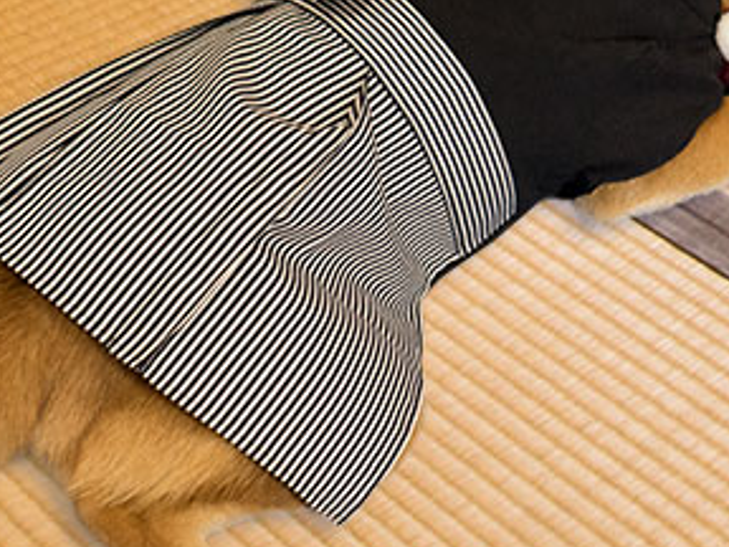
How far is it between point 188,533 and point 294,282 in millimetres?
251

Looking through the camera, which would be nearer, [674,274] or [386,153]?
[386,153]

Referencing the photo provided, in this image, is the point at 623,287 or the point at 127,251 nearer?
the point at 127,251

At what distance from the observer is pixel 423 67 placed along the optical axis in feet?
5.32

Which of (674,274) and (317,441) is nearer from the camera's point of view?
(317,441)

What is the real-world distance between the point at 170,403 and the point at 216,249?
5.5 inches

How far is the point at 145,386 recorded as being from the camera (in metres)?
1.46

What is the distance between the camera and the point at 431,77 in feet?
5.32

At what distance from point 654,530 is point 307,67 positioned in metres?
0.56

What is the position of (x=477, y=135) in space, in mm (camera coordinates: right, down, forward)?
(113, -138, 1645)

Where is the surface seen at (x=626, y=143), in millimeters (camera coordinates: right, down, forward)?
(277, -138, 1744)

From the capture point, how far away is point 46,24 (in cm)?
210

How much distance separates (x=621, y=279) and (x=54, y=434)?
27.4 inches

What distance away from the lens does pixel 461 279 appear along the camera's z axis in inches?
72.7

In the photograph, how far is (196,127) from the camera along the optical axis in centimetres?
150

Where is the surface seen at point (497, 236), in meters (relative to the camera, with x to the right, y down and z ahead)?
(0.14, -0.04, 1.80)

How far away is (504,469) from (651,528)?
154 mm

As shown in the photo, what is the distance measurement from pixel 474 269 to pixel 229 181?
461 mm

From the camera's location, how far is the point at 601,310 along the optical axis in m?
1.83

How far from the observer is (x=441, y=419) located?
5.59 ft

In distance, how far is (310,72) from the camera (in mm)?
1581
